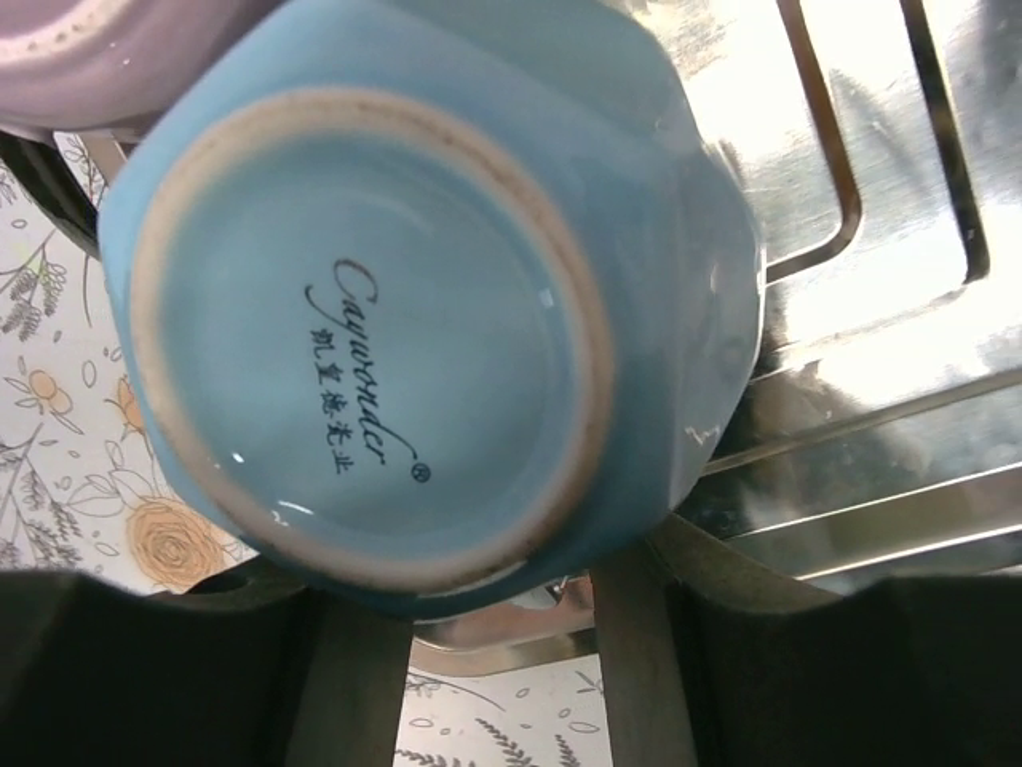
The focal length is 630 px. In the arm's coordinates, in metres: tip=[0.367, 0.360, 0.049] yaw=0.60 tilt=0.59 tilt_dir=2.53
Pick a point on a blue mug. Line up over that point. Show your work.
Blue mug: pixel (431, 251)
Where the gripper would land: (533, 424)
Offset right in the image ≈ 0.010 m (measured in the arm's xy plane; from this camera angle, the point appears left of the landing spot)
Offset up in the image ≈ 0.057 m
Image right, in the arm's axes = (cos(yaw), sin(yaw)) = (cos(0.60), sin(0.60)) = (0.825, 0.565)
Image up, in the arm's axes = (-sin(yaw), cos(yaw)) = (-0.565, 0.825)
Move = offset right × image right + offset up × image up = 0.010 × (0.825, 0.565) + 0.057 × (-0.565, 0.825) = (-0.024, 0.053) m
New position = tip + move = (0.367, 0.360) + (-0.024, 0.053) = (0.343, 0.413) m
Length of the move = √((-0.024)² + 0.053²) = 0.058 m
Lined up already (within 0.02 m)? 0.058 ≥ 0.02, so no
